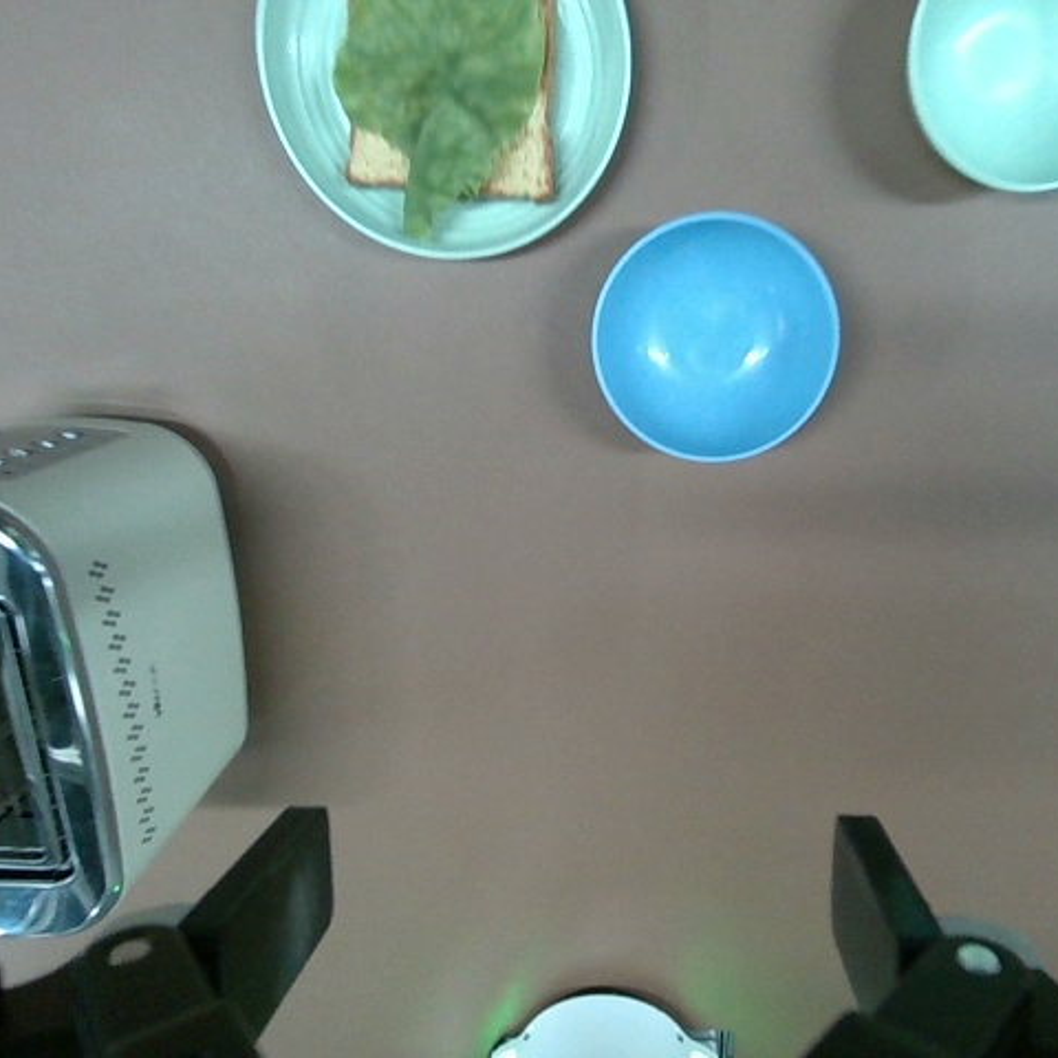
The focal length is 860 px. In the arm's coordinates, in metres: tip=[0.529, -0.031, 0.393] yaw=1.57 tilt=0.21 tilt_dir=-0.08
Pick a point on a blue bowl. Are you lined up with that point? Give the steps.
Blue bowl: pixel (715, 329)
Spot straight below the gripper: (630, 455)
Error right in the image ≈ 0.053 m
Error up in the image ≈ 0.078 m
Image right, in the arm's axes = (cos(yaw), sin(yaw)) = (cos(1.57), sin(1.57)) = (0.001, 1.000)
Image up, in the arm's axes = (-sin(yaw), cos(yaw)) = (-1.000, 0.001)
Move = error right × image right + error up × image up = 0.053 × (0.001, 1.000) + 0.078 × (-1.000, 0.001) = (-0.078, 0.053) m
Target = tip + move = (0.529, -0.031) + (-0.078, 0.053) = (0.451, 0.022) m
Distance to move = √((-0.078)² + 0.053²) = 0.094 m
Lined up (within 0.02 m)? 0.094 ≥ 0.02, so no
